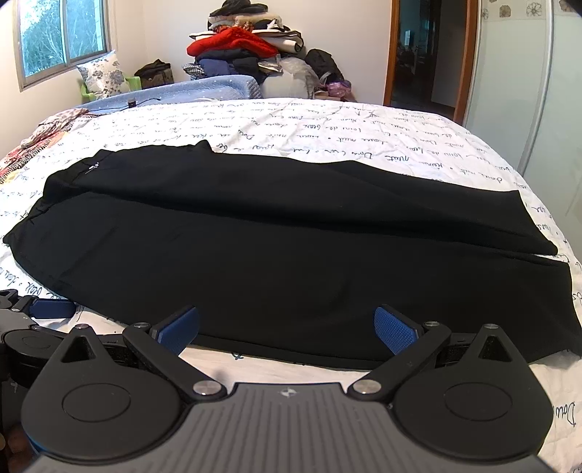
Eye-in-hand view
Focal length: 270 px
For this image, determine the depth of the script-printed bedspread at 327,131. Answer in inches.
About 19 in from the camera.
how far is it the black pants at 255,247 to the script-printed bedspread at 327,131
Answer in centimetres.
Close to 35 cm.
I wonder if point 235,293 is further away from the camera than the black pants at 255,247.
nope
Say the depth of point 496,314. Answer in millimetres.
Around 182 mm.
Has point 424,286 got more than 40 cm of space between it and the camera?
nope
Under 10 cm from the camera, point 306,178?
nope
